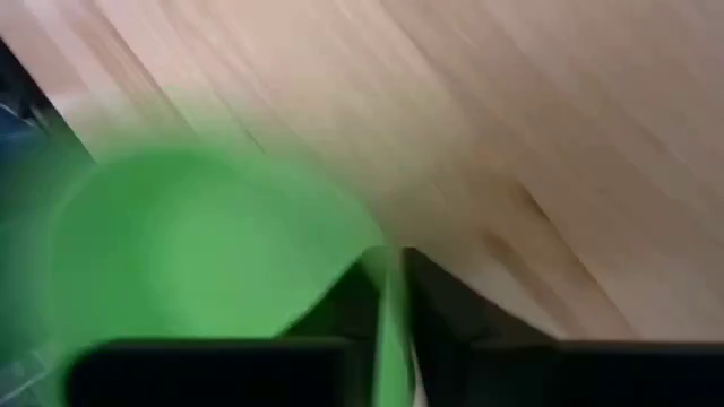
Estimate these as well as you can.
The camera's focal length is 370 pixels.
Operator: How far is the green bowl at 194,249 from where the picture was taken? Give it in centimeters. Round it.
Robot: 13 centimetres.
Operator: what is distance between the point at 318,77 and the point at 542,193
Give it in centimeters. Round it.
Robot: 7 centimetres.
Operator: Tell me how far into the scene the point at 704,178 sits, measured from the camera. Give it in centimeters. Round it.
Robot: 7 centimetres.
